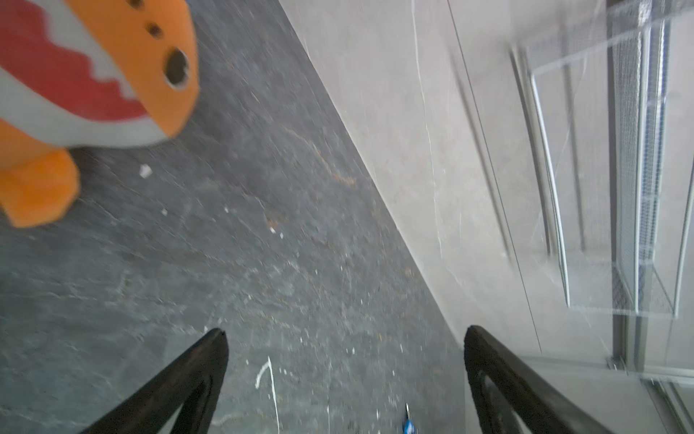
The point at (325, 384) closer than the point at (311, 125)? yep
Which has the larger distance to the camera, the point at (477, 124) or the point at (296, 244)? That would be the point at (477, 124).
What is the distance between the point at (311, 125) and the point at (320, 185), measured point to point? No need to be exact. ~93 millimetres
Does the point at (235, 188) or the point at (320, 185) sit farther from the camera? The point at (320, 185) is the more distant one.
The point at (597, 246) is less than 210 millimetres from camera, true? nope
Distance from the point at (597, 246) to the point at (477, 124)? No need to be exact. roughly 348 millimetres
